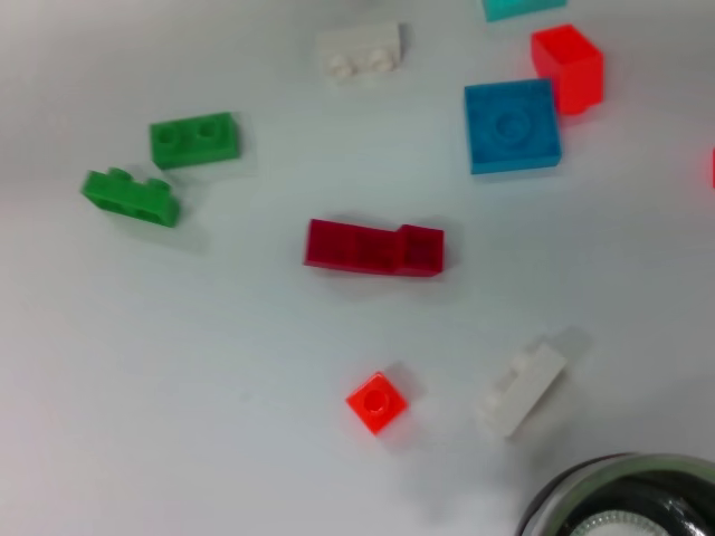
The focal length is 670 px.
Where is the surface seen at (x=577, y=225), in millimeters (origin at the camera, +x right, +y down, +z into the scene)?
(77, -17, 248)

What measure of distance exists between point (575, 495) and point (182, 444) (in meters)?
0.13

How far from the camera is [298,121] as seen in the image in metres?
0.27

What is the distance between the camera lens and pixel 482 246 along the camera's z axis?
24.9 cm

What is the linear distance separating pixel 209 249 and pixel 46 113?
0.303 ft

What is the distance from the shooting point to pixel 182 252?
0.26 meters

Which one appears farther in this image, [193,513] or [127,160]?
[127,160]

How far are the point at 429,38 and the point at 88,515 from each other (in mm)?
217

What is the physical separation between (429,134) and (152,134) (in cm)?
10.5

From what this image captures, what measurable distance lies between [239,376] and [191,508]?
0.05 metres

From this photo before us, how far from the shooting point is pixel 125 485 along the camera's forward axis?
23.5 centimetres

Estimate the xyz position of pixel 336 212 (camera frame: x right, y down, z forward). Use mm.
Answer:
(-11, -22, 257)

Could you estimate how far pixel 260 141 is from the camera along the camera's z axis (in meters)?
0.27

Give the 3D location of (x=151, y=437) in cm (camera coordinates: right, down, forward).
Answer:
(-7.5, 5.8, 23.9)

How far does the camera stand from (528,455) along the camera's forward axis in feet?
0.75

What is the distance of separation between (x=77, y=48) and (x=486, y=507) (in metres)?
0.24

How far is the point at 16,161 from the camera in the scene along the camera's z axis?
272mm

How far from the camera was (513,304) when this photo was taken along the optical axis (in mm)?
243

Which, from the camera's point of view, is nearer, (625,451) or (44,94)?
(625,451)

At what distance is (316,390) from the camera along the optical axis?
0.24 metres
